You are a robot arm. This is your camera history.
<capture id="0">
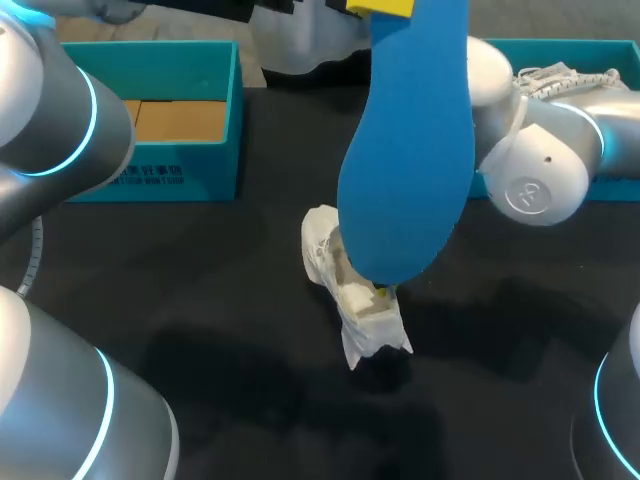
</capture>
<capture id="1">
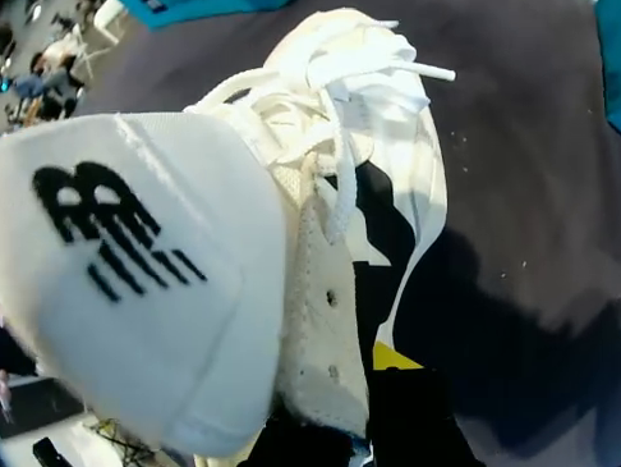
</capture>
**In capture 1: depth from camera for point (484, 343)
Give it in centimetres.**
The camera's distance to point (484, 343) comes out to 16.4 cm.

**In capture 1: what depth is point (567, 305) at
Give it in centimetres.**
The z-distance from the camera to point (567, 305) is 14.0 cm.

